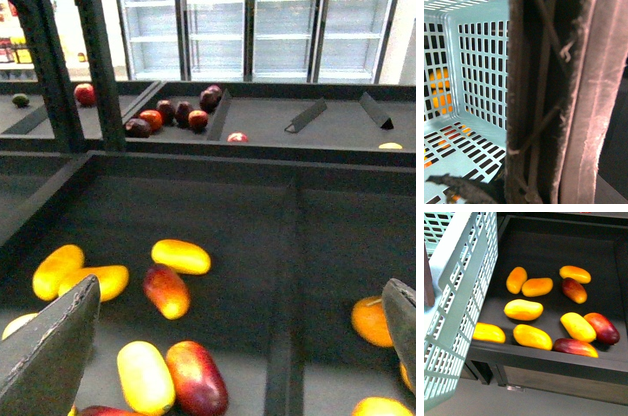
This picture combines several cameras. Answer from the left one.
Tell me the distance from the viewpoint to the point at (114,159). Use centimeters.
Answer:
97.3 cm.
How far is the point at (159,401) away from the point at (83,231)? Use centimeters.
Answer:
47.5 cm.
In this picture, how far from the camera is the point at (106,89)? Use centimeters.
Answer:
92.3 cm.
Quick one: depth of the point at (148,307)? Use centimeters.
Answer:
59.9 cm.
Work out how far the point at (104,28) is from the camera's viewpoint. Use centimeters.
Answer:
86.0 cm.
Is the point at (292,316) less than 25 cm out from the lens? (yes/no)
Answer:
No.
